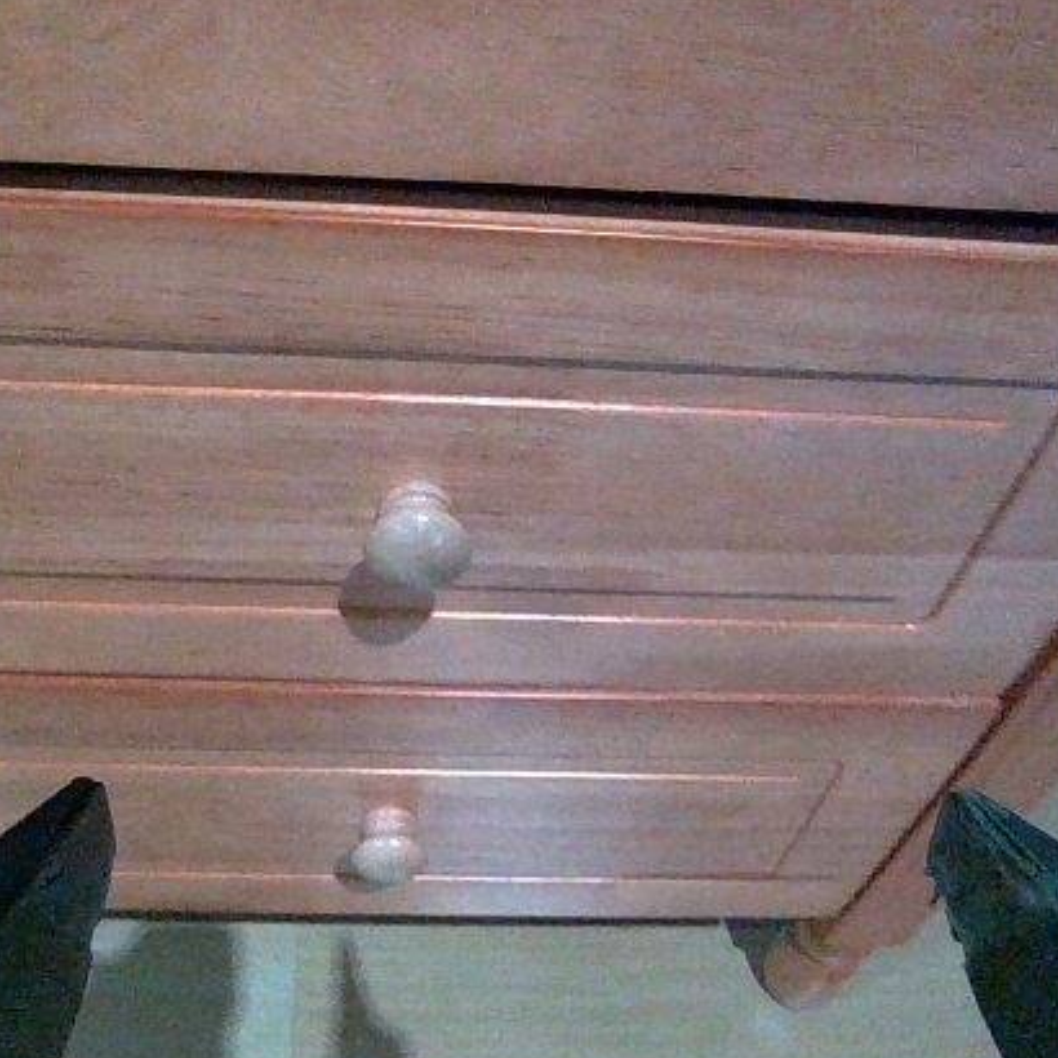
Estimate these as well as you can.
grip width for the round wooden knob @ (419, 548) = 0.9 inches
depth reading for the round wooden knob @ (419, 548) = 9.3 inches
